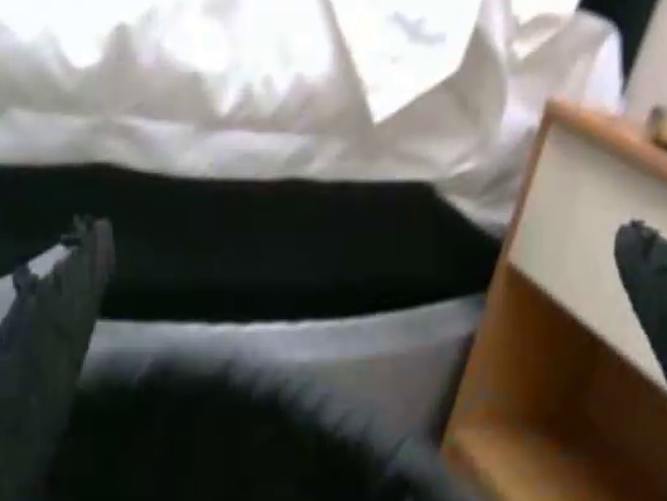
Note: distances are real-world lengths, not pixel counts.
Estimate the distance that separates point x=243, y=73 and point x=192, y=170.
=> 3.2 inches
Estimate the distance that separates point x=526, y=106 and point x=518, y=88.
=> 1.0 inches
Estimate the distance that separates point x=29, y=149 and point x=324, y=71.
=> 10.5 inches
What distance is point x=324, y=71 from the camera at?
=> 23.2 inches
